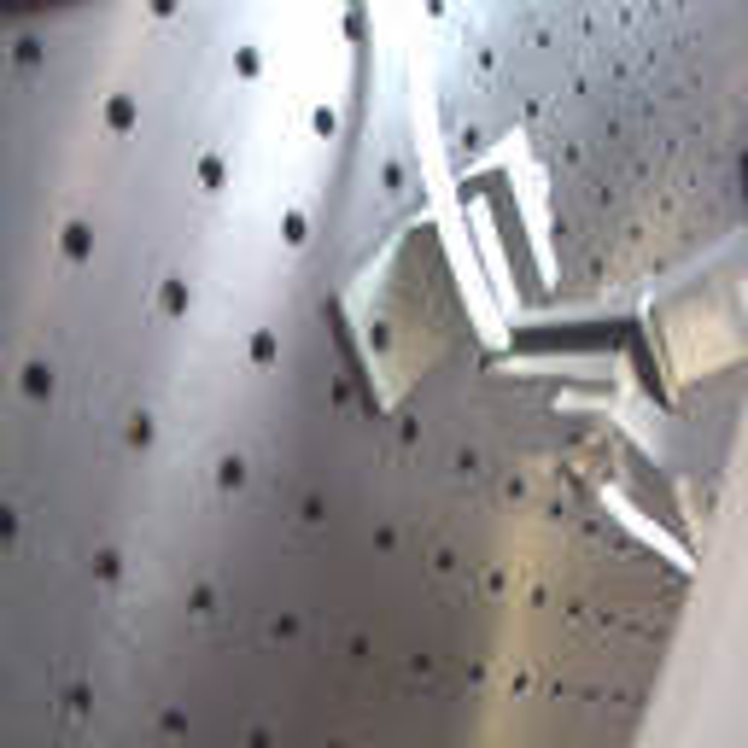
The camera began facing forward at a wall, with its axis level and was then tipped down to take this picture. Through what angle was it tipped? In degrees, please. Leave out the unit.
55
